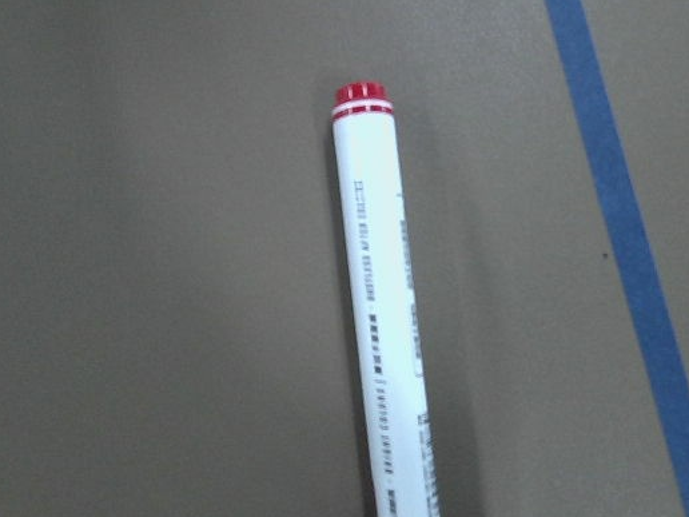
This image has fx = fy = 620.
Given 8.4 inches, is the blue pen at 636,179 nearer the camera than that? I can't see the blue pen here.
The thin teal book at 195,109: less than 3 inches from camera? I can't spot any thin teal book.
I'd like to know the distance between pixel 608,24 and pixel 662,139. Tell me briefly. About 1.3 inches apart.
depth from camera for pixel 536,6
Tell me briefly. Approximately 6.2 inches.
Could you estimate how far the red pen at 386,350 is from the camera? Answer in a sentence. I'd say 5.5 inches.
